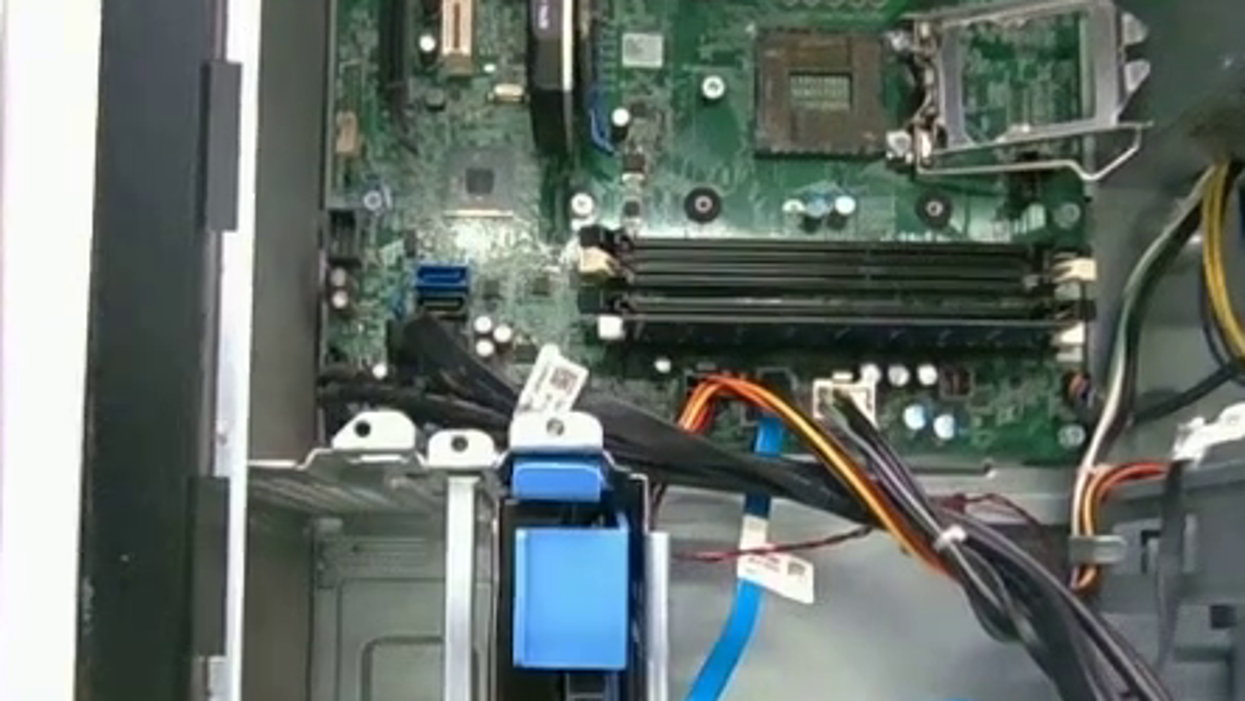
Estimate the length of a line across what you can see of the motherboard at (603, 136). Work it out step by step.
Actual span ≈ 23.5 cm
Endpoints: (335, 127), (1078, 152)
Apparent span = √((1078 - 335)² + (152 - 127)²) = 743 px
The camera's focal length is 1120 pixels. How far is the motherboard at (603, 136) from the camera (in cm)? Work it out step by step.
Distance from the camera = focal length × actual span / apparent span = 1120 × 23.5 / 743 = 35.4 cm
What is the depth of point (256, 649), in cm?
29.1
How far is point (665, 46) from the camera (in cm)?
36.0
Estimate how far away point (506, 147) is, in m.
0.357
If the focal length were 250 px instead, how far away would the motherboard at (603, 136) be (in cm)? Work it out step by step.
Distance from the camera = focal length × actual span / apparent span = 250 × 23.5 / 743 = 7.9 cm
